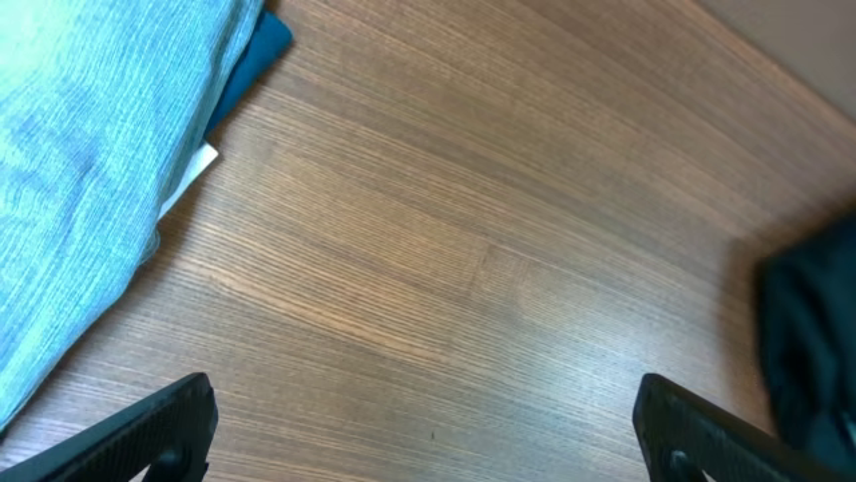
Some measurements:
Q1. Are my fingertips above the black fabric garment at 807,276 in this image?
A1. no

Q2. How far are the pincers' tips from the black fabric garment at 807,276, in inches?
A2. 17.6

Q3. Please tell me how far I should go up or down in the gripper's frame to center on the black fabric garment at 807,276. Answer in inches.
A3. down by 4.9

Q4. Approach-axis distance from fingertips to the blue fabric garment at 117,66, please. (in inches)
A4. 6.8

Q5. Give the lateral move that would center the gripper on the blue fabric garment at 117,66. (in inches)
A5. left by 6.5

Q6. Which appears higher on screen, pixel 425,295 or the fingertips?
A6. pixel 425,295

